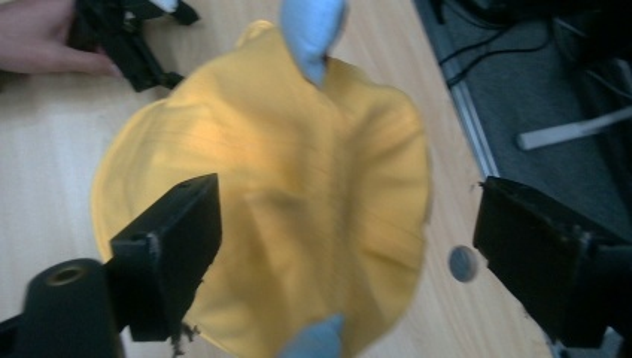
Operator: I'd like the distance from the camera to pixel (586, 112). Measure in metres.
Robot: Maybe 1.488 m.
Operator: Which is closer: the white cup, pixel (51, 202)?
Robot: I don't see the white cup anywhere in the frame.
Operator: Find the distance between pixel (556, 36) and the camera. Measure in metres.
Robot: Pixel (556, 36) sits about 1.555 m away.
